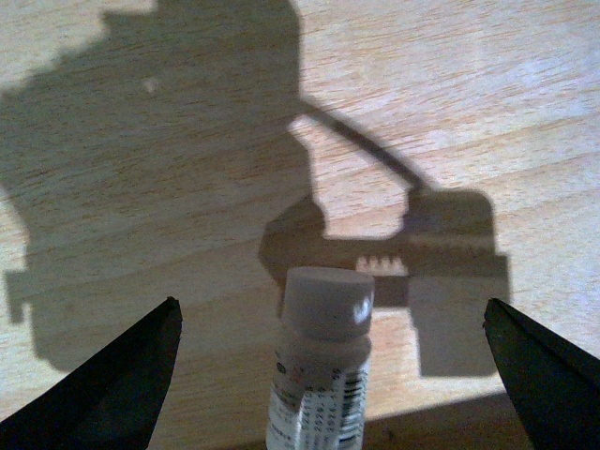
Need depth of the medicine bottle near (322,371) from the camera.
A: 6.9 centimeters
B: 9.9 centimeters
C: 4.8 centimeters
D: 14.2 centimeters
B
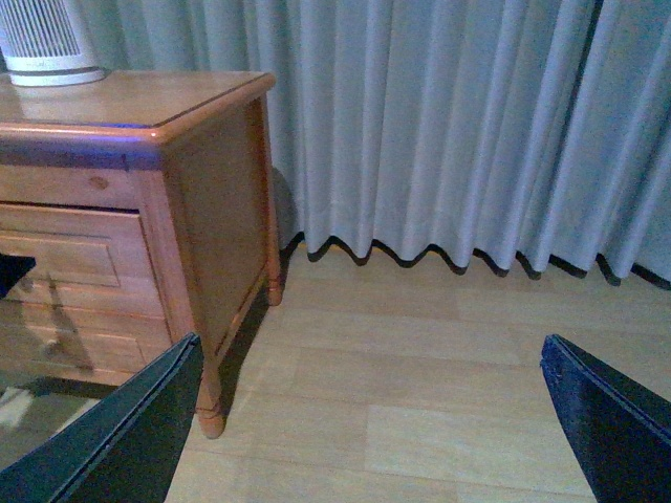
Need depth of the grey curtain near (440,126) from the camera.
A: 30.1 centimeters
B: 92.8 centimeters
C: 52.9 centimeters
B
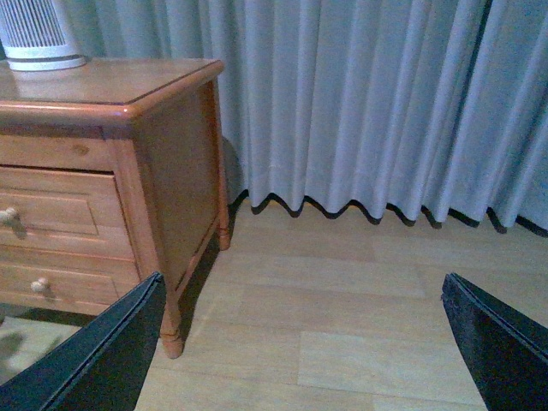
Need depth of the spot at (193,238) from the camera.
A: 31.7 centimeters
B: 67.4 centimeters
B
